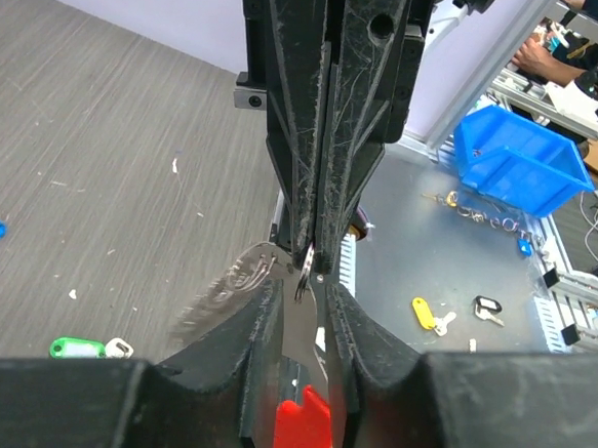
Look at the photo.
> Estimate the true distance between the point at x=576, y=110 and the grey wood-grain bench at x=79, y=137. (Unit: centimetres) Round it.
About 133 cm.
> Tell me the distance between the camera and the point at x=40, y=278. (Unit: centimetres) Round it.
About 46 cm.
> From this vantage point, how far off is the point at x=244, y=368? (Unit: centimetres) Round it.
About 8 cm.
> Which is the more distant of the grey wood-grain bench at x=79, y=137 and the point at x=576, y=110?
The point at x=576, y=110.
